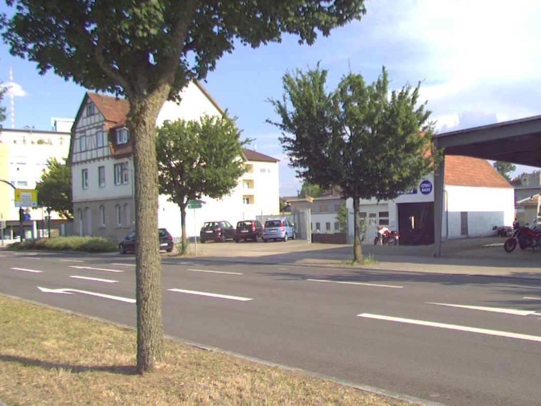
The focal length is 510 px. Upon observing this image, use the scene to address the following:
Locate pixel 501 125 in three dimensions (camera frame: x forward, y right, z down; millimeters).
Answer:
(17873, 8436, -2768)

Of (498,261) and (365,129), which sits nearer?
(498,261)

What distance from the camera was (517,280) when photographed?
41.6ft

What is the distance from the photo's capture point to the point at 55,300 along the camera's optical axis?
11553 mm

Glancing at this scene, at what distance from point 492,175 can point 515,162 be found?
14007mm

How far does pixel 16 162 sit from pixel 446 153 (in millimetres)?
65870

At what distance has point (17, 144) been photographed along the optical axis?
245 feet

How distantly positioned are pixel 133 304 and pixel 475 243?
22320mm

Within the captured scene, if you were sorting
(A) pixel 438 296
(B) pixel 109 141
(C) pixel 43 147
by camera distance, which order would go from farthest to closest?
(C) pixel 43 147, (B) pixel 109 141, (A) pixel 438 296

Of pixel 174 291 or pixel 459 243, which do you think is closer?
pixel 174 291

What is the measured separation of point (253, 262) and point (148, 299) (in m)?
11.5

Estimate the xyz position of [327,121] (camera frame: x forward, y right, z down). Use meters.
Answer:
(19.51, 2.23, -2.99)

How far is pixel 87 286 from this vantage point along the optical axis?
1476 cm

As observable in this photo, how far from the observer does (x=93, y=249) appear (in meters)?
34.7

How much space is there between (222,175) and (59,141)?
2201 inches

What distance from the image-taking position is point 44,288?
14403mm

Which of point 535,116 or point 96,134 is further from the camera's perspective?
point 96,134

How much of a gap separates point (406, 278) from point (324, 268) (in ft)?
16.4

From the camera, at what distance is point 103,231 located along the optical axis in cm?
4166

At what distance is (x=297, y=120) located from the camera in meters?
19.1

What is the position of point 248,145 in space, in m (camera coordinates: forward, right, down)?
(27.36, -1.03, -2.93)

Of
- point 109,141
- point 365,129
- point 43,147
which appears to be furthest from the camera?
point 43,147

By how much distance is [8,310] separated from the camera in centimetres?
930
